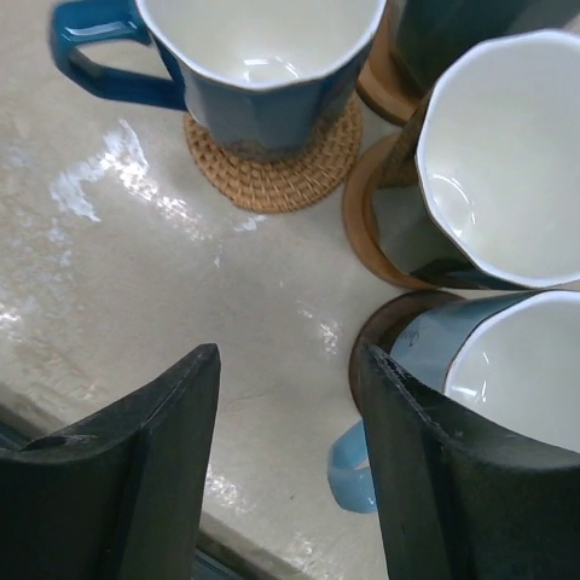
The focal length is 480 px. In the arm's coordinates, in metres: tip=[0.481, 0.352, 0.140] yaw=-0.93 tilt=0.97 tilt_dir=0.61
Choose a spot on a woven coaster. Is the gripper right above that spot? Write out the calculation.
Woven coaster: pixel (291, 184)
Spot straight below the gripper: (280, 348)
Error right in the picture ≈ 0.006 m
Error up in the picture ≈ 0.089 m
Picture right, in the arm's axes = (cos(yaw), sin(yaw)) = (cos(-0.93), sin(-0.93)) = (0.598, -0.802)
Picture up, in the arm's axes = (-sin(yaw), cos(yaw)) = (0.802, 0.598)
Move = error right × picture right + error up × picture up = 0.006 × (0.598, -0.802) + 0.089 × (0.802, 0.598) = (0.075, 0.048) m
Goal = tip + move = (0.481, 0.352) + (0.075, 0.048) = (0.556, 0.400) m
Distance to move = √(0.075² + 0.048²) = 0.089 m
Lined up (within 0.02 m)? 0.089 ≥ 0.02, so no
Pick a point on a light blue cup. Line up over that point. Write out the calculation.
Light blue cup: pixel (561, 367)
Spot straight below the gripper: (280, 348)
Error right in the picture ≈ 0.103 m
Error up in the picture ≈ -0.006 m
Picture right, in the arm's axes = (cos(yaw), sin(yaw)) = (cos(-0.93), sin(-0.93)) = (0.598, -0.802)
Picture up, in the arm's axes = (-sin(yaw), cos(yaw)) = (0.802, 0.598)
Move = error right × picture right + error up × picture up = 0.103 × (0.598, -0.802) + (-0.006) × (0.802, 0.598) = (0.057, -0.086) m
Goal = tip + move = (0.481, 0.352) + (0.057, -0.086) = (0.538, 0.266) m
Distance to move = √(0.057² + (-0.086)²) = 0.103 m
Already lined up (within 0.02 m)? 0.103 ≥ 0.02, so no
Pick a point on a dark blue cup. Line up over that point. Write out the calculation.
Dark blue cup: pixel (273, 91)
Spot straight below the gripper: (280, 348)
Error right in the picture ≈ -0.005 m
Error up in the picture ≈ 0.082 m
Picture right, in the arm's axes = (cos(yaw), sin(yaw)) = (cos(-0.93), sin(-0.93)) = (0.598, -0.802)
Picture up, in the arm's axes = (-sin(yaw), cos(yaw)) = (0.802, 0.598)
Move = error right × picture right + error up × picture up = -0.005 × (0.598, -0.802) + 0.082 × (0.802, 0.598) = (0.063, 0.053) m
Goal = tip + move = (0.481, 0.352) + (0.063, 0.053) = (0.544, 0.405) m
Distance to move = √(0.063² + 0.053²) = 0.082 m
Already lined up (within 0.02 m)? 0.082 ≥ 0.02, so no
